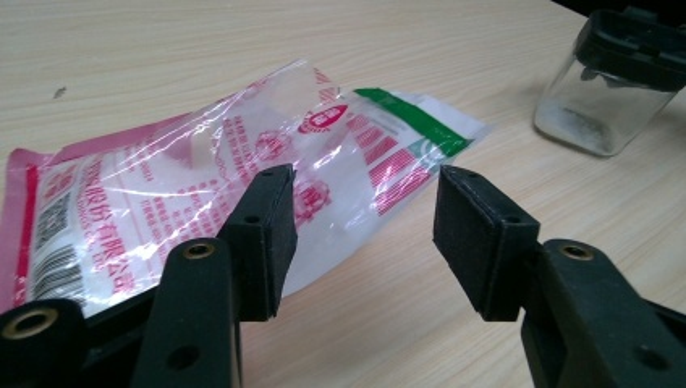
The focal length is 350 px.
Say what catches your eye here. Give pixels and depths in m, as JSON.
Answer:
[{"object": "jar", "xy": [607, 97], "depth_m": 0.263}]

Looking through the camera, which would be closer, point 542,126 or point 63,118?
point 63,118

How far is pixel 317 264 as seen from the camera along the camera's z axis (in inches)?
5.34

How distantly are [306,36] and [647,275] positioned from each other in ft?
1.164

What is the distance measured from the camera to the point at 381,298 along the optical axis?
18.6 centimetres

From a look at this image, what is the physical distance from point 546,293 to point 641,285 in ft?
0.685

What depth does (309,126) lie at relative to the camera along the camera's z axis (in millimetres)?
184

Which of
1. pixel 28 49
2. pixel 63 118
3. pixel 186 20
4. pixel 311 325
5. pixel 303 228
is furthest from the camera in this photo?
pixel 186 20

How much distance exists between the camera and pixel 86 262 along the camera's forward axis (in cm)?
14.2

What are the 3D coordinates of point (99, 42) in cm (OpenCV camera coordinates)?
(-21.9, -13.6, 31.3)

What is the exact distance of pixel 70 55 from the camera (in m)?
0.293

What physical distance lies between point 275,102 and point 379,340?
132 millimetres

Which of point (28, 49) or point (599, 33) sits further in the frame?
point (28, 49)

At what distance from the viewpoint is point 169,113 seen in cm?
26.1

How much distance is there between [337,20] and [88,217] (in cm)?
35.6

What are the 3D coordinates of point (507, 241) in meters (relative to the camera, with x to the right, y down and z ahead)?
(0.036, 0.010, 0.077)

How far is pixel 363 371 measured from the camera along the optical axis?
16.1 cm

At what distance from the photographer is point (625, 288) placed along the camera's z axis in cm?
6.1
